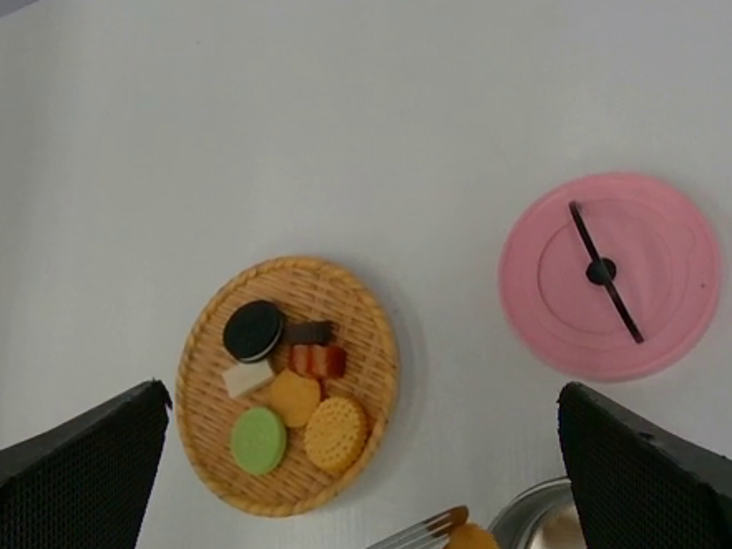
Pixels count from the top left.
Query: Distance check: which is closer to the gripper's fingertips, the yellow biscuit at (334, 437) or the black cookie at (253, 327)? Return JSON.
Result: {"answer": "yellow biscuit"}
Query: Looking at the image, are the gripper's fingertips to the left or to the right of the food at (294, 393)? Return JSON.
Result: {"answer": "right"}
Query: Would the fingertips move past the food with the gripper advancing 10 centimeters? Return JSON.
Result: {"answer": false}
